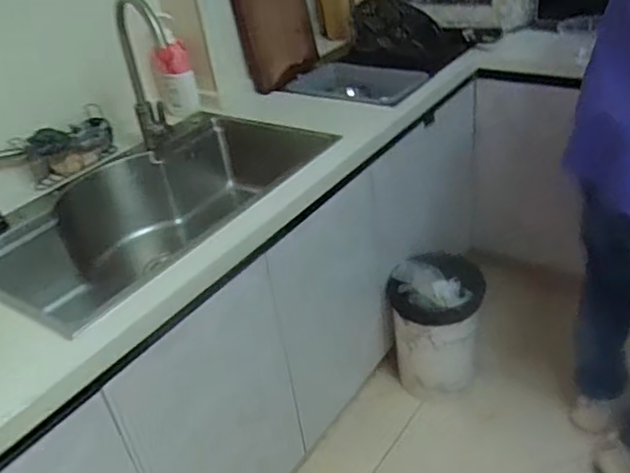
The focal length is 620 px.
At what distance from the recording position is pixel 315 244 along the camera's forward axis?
4.903 ft

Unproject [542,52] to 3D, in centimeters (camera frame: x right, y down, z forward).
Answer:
(66.1, -53.5, 177.6)

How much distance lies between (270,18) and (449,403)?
1.174 m

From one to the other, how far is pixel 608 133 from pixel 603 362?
63.1 cm

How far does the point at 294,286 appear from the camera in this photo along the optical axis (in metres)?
1.453

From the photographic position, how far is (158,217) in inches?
61.19

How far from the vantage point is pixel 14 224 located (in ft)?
4.130

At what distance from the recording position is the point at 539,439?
160.1 cm

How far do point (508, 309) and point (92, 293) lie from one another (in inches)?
58.24

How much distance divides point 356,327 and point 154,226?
58.6 cm

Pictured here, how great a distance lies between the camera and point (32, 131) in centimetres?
141.4

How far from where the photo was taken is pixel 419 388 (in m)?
1.708

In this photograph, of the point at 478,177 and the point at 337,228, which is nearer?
the point at 337,228

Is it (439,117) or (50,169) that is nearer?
(50,169)

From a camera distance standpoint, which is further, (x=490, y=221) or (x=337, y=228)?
(x=490, y=221)

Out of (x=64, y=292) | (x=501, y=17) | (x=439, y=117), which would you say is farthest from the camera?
(x=501, y=17)

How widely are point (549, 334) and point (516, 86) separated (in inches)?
34.47

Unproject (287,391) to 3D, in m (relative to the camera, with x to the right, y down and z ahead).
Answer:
(-0.064, 0.368, 1.461)

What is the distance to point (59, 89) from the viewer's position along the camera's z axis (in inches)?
57.47

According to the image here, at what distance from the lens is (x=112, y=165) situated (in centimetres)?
143.9

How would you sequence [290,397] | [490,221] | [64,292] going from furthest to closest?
[490,221] → [290,397] → [64,292]

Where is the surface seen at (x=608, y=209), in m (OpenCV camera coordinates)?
(0.616, -0.056, 1.281)

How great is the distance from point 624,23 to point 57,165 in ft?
4.013
